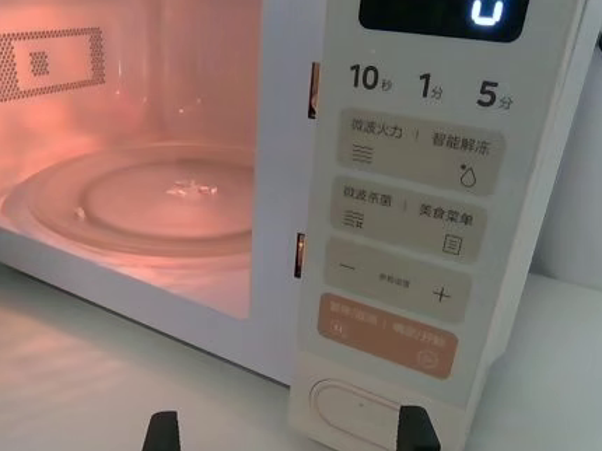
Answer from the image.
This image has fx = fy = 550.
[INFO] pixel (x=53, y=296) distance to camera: 16 inches.
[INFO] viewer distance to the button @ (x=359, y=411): 10 inches.
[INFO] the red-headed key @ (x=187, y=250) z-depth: No red-headed key in view.
